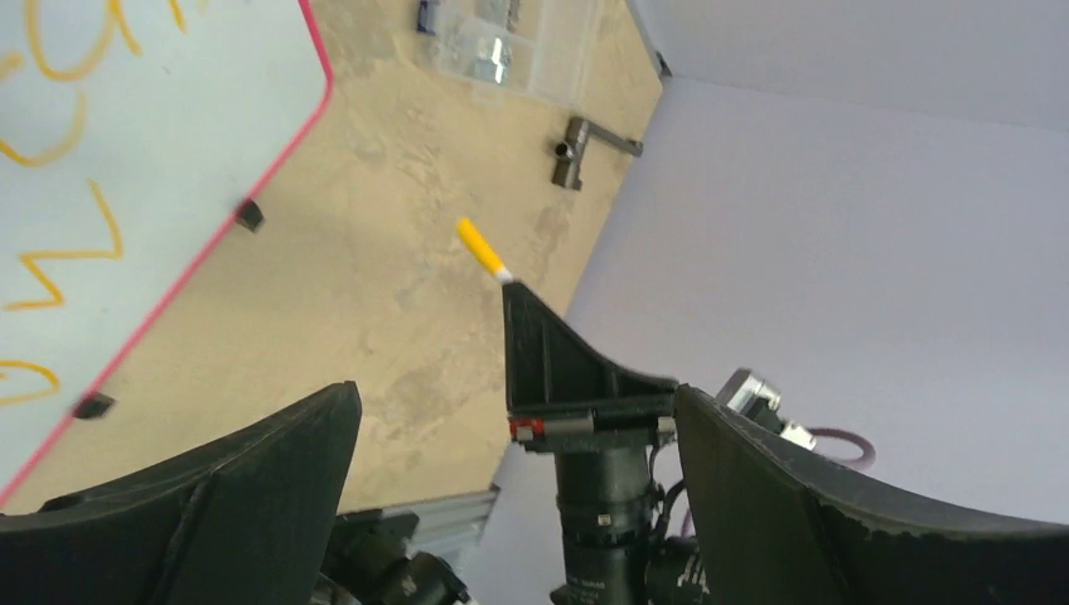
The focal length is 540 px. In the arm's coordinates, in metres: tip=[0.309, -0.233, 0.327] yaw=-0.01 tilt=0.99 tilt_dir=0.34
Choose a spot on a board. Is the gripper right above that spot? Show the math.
Board: pixel (164, 139)
Spot straight below the gripper: (127, 207)
Offset right in the picture ≈ 0.024 m
Offset up in the picture ≈ 0.029 m
Picture right, in the arm's axes = (cos(yaw), sin(yaw)) = (cos(-0.01), sin(-0.01)) = (1.000, -0.010)
Picture up, in the arm's axes = (-sin(yaw), cos(yaw)) = (0.010, 1.000)
Move = offset right × picture right + offset up × picture up = 0.024 × (1.000, -0.010) + 0.029 × (0.010, 1.000) = (0.024, 0.029) m
Goal = tip + move = (0.309, -0.233) + (0.024, 0.029) = (0.333, -0.204) m
Distance to move = √(0.024² + 0.029²) = 0.038 m
Lined up (within 0.02 m)? 0.038 ≥ 0.02, so no
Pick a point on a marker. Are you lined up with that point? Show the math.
Marker: pixel (482, 247)
Spot straight below the gripper: (127, 207)
Offset right in the picture ≈ 0.152 m
Offset up in the picture ≈ -0.053 m
Picture right, in the arm's axes = (cos(yaw), sin(yaw)) = (cos(-0.01), sin(-0.01)) = (1.000, -0.010)
Picture up, in the arm's axes = (-sin(yaw), cos(yaw)) = (0.010, 1.000)
Move = offset right × picture right + offset up × picture up = 0.152 × (1.000, -0.010) + (-0.053) × (0.010, 1.000) = (0.151, -0.055) m
Goal = tip + move = (0.309, -0.233) + (0.151, -0.055) = (0.460, -0.288) m
Distance to move = √(0.151² + (-0.055)²) = 0.161 m
Lined up (within 0.02 m)? 0.161 ≥ 0.02, so no
